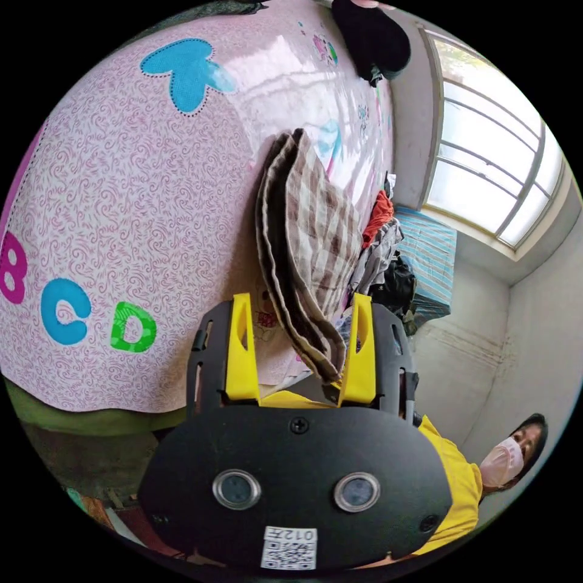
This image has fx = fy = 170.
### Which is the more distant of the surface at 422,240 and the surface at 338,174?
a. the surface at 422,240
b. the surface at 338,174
a.

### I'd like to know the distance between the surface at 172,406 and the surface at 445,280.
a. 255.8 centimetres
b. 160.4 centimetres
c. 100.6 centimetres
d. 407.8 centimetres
a.

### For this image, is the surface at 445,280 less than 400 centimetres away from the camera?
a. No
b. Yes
b.

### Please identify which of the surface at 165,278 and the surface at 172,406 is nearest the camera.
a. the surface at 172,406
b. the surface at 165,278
b.

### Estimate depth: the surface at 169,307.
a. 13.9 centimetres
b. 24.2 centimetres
a.

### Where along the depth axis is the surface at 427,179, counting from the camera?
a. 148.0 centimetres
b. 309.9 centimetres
a.

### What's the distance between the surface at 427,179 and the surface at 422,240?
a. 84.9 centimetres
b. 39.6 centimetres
a.

